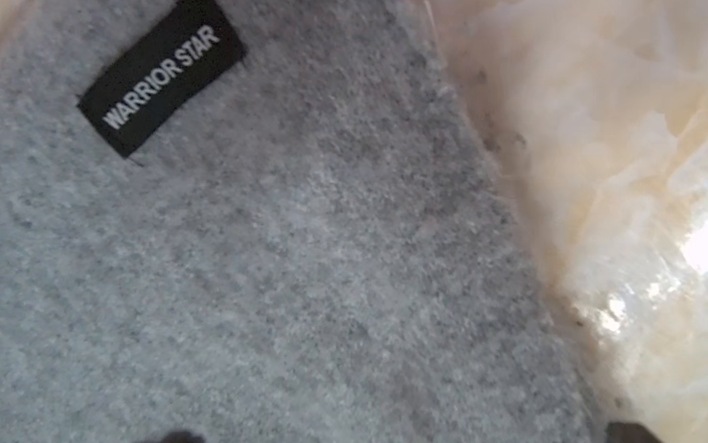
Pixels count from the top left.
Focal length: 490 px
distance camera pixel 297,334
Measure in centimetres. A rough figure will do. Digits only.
17
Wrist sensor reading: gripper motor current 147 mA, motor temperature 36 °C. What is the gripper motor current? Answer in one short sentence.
The gripper motor current is 147 mA.
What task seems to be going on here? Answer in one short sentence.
The gripper seems to be reaching for or handling a grey, felt-like item.
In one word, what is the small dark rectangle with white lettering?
Label
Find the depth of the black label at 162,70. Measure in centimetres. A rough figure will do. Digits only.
15
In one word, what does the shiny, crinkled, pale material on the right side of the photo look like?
Plastic
